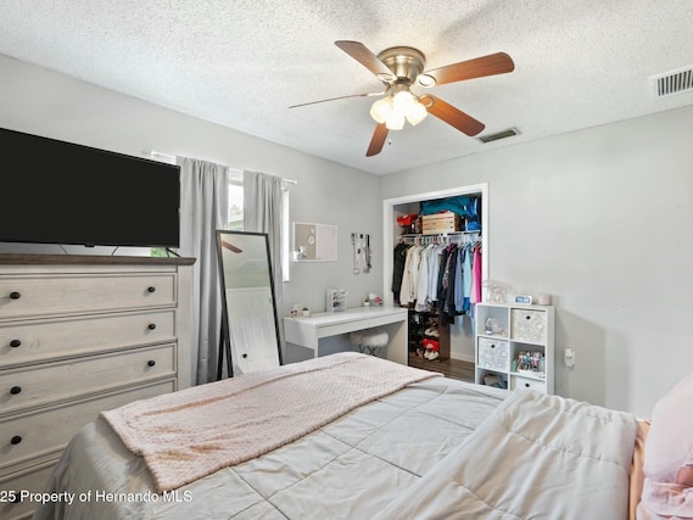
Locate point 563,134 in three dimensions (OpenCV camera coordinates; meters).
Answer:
(1.94, -1.12, 2.91)

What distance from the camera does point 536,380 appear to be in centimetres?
288

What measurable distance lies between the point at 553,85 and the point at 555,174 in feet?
3.48

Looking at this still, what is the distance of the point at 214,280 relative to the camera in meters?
2.77

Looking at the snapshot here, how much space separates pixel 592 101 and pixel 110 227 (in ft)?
10.8

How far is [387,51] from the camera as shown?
1788 mm

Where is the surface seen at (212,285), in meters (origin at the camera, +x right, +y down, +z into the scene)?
(-1.08, 0.21, 2.77)

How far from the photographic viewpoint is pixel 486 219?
338cm

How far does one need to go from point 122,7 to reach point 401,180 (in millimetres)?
3086

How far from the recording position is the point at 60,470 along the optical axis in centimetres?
121

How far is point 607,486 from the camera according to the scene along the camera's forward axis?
2.57 ft

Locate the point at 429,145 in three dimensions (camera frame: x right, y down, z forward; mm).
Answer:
(814, -1117, 3237)

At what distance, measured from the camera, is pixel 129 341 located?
192 cm

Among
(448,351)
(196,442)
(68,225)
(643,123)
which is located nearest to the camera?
(196,442)

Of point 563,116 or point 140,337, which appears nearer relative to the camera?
point 140,337

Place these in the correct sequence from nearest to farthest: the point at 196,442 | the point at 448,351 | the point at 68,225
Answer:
1. the point at 196,442
2. the point at 68,225
3. the point at 448,351

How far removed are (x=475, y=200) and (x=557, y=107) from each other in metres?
1.55

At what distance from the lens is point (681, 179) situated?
238 cm

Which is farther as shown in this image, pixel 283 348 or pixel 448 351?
pixel 448 351

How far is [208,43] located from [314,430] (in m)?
1.95

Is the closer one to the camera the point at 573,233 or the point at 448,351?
the point at 573,233

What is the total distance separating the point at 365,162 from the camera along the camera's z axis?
12.5 feet

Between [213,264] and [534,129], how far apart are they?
2.94m
